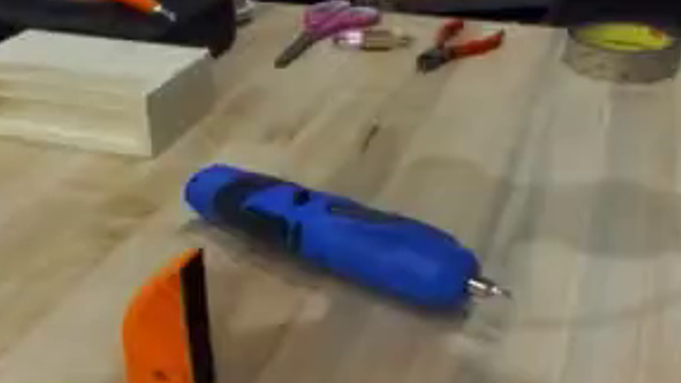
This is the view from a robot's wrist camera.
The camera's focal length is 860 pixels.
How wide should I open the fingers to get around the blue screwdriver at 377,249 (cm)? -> The blue screwdriver at 377,249 measures 4.1 centimetres across.
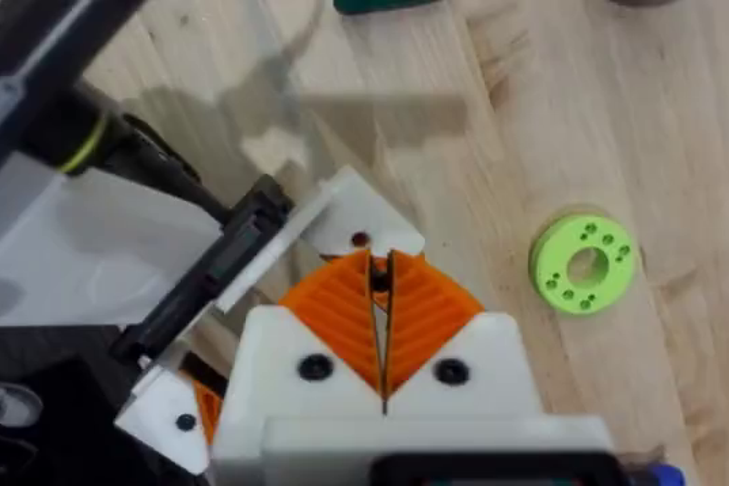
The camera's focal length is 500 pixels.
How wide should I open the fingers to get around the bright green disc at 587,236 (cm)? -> The bright green disc at 587,236 measures 8.7 centimetres across.
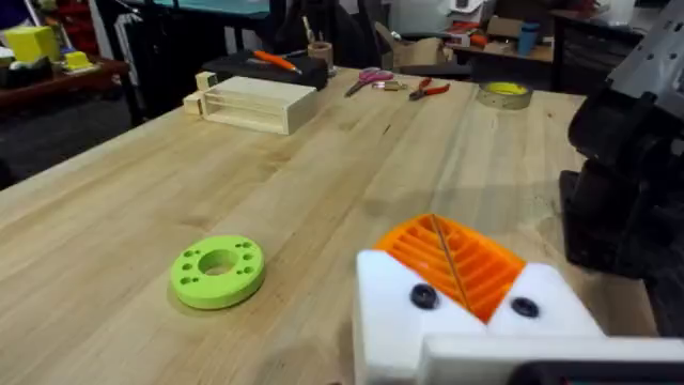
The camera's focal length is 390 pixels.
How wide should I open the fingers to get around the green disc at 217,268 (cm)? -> The green disc at 217,268 measures 8.6 centimetres across.
